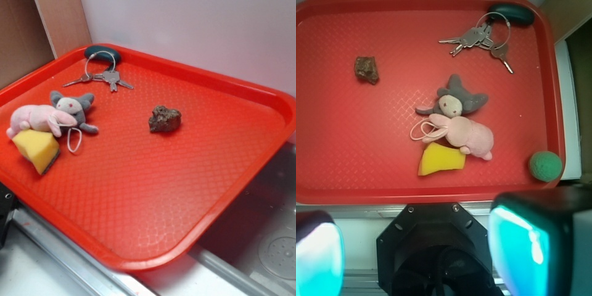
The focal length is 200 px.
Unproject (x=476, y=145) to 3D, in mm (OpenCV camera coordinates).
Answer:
(39, -3, 252)

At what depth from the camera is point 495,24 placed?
303 mm

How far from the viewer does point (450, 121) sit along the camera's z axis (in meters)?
0.25

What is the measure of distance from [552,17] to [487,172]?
0.801ft

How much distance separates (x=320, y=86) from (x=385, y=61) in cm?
9.8

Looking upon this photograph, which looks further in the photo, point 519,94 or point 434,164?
point 519,94

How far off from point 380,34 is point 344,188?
22.4 centimetres

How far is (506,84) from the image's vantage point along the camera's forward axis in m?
0.30

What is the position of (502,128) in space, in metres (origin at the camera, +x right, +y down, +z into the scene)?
(0.082, -0.027, 0.296)

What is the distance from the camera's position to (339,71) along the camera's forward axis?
268 mm

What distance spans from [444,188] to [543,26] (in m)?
0.28

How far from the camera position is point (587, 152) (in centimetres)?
30.8

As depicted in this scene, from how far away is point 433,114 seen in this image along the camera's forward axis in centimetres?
25.6

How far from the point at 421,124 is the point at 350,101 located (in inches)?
4.08

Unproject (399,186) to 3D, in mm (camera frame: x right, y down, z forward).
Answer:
(-59, 52, 270)

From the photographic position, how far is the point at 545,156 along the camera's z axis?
0.28 m

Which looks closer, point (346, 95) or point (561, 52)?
point (346, 95)

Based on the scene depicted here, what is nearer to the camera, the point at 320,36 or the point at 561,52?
the point at 320,36

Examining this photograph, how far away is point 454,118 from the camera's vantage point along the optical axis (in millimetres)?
251

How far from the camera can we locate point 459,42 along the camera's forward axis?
293 mm

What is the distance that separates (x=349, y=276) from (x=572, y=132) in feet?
1.25
